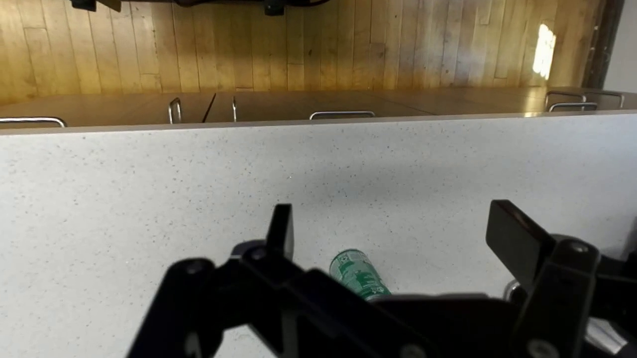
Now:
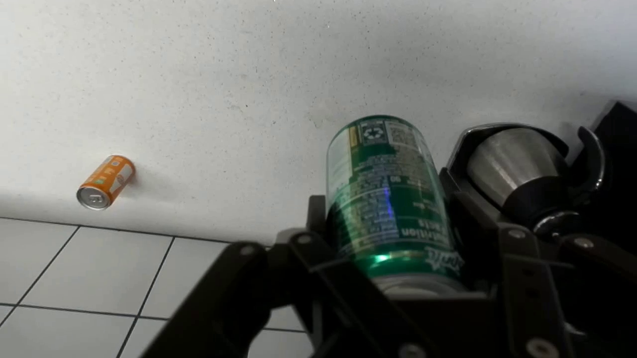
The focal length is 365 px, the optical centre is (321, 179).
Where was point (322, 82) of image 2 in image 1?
hidden
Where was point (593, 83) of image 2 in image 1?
[605, 215]
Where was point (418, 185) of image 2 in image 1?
moved
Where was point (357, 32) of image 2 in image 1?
[366, 227]
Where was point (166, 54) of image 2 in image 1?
[134, 309]
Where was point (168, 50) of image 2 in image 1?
[137, 305]
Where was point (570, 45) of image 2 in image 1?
[576, 188]
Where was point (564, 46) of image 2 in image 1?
[570, 190]
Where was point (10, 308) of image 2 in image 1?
out of view
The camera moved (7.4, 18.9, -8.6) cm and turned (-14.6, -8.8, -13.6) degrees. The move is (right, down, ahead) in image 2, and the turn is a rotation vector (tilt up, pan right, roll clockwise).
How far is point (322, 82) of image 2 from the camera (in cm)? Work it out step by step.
Same point in image 1: hidden, so can't triangulate
Depth: about 60.2 cm
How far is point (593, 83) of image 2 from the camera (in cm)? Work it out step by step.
Same point in image 1: (605, 215)
Lens distortion: small
Without the rotation = (605, 215) rotated by (14.6, 8.8, 13.6) degrees = (693, 203)
Disparity in y = 203 - 83 = 120 px
Pixels from centre = 203 - 179 = 24 px
Depth = (focal length * move down - pixels from centre * move ahead) / disparity = (365 * 18.9 - 24 * (-8.6)) / 120 = (6898.5 - (-206.4)) / 120 = 7104.9 / 120 = 59.2 cm
